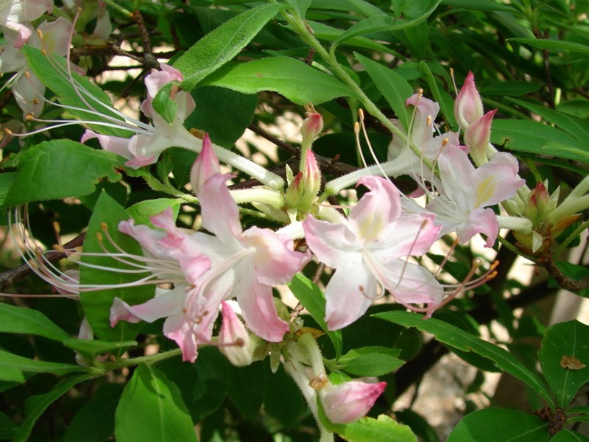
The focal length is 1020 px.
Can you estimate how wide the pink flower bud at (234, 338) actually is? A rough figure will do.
0.01 m
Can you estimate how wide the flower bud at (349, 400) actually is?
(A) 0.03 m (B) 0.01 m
B
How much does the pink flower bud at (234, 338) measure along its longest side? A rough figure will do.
0.02 m
